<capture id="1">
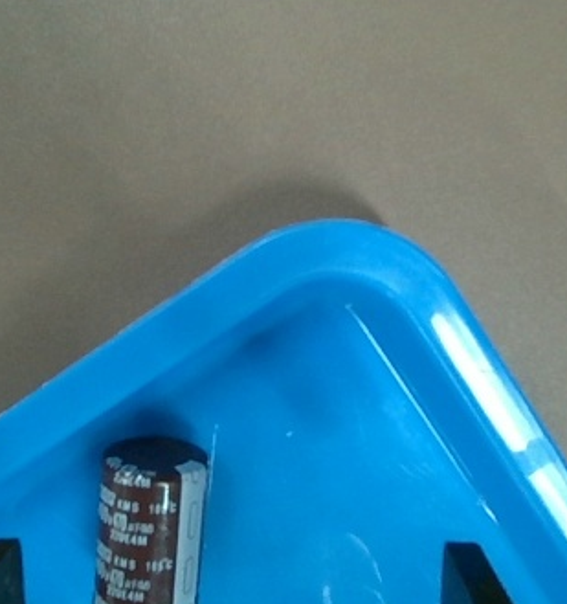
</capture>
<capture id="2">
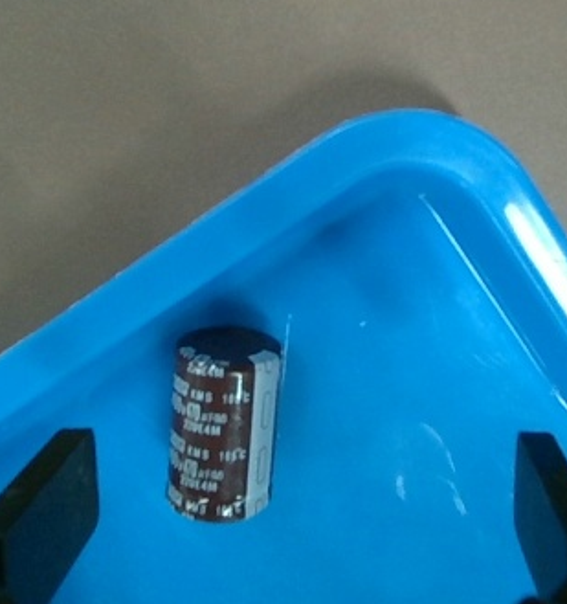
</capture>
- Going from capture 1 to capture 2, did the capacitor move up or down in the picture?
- up
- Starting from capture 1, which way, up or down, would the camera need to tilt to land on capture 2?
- down
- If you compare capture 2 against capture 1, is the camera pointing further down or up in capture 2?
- down
